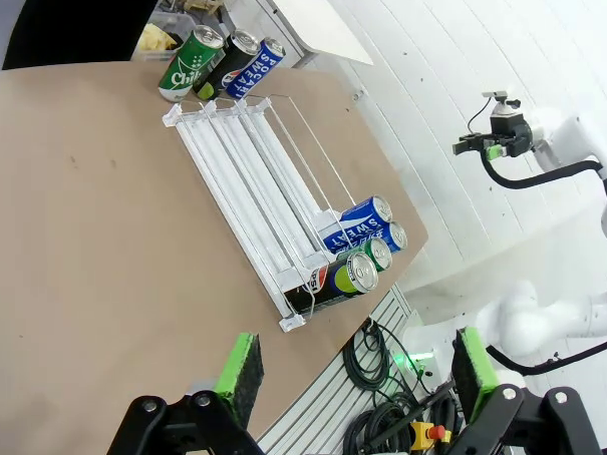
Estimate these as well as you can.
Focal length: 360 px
Let me know the depth of the spot at (395, 4). Measure in metres.
1.69 m
Let me know the depth of the spot at (22, 131). Measure in metres.
0.34 m
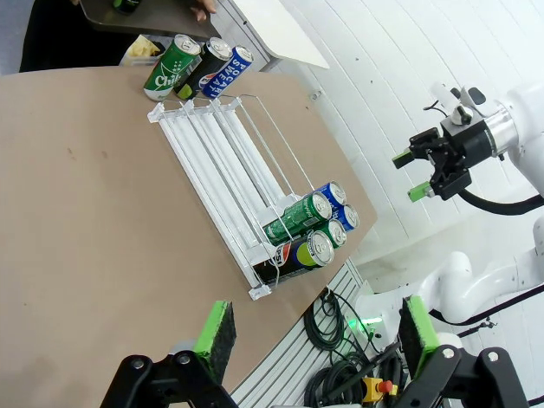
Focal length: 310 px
Let me know the depth of the spot at (17, 218). Measure in metres.
0.29 m
Let me know the depth of the spot at (463, 106). Measure in metres.
0.40 m
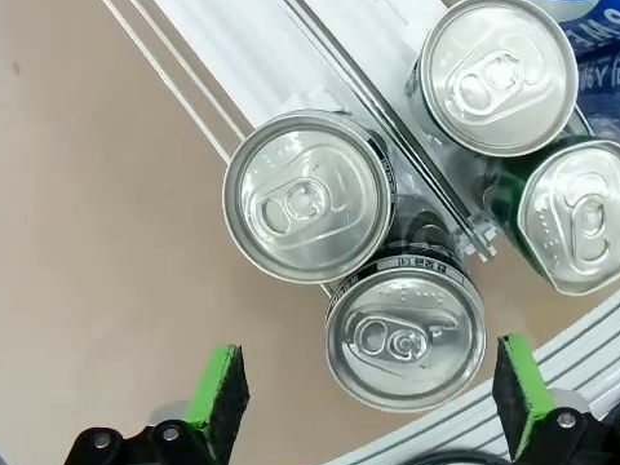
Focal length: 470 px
Let me know the depth of the spot at (208, 271). Measure in metres.
0.32 m
Let me know the depth of the spot at (618, 123). Measure in metres.
0.19 m
